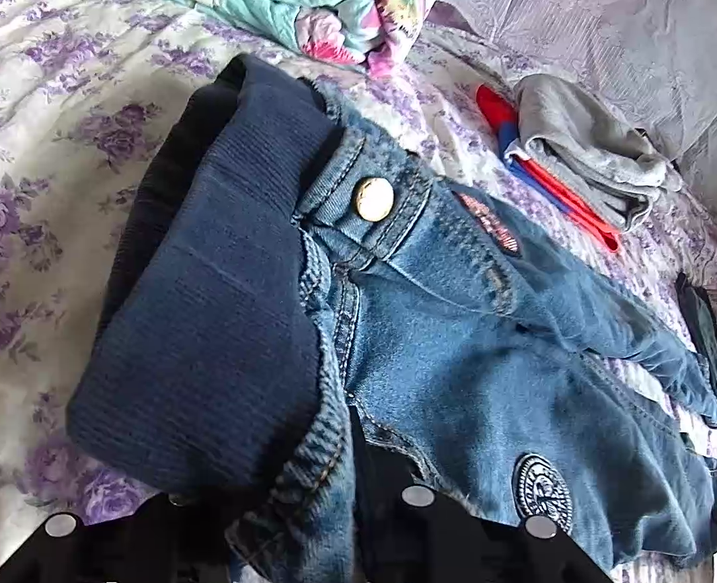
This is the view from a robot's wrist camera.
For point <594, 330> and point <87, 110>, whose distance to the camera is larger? point <594, 330>
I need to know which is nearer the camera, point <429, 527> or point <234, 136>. point <429, 527>
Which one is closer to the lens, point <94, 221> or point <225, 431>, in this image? point <225, 431>
